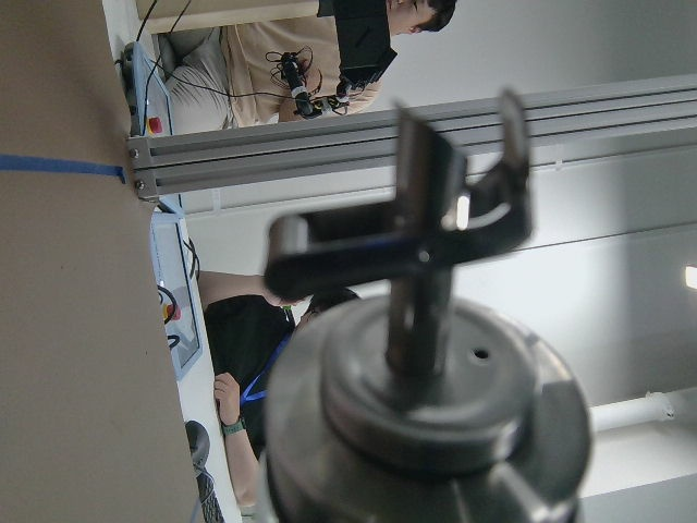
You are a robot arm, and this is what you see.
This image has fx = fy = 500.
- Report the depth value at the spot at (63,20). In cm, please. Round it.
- The depth is 43 cm.
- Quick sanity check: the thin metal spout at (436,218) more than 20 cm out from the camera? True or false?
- false
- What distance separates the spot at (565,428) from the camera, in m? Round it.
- 0.15 m, roughly.
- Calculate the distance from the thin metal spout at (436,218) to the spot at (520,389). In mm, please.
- That's roughly 56 mm.
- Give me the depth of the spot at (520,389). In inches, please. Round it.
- That's 6 in.
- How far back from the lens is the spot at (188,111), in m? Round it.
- The spot at (188,111) sits about 1.36 m away.
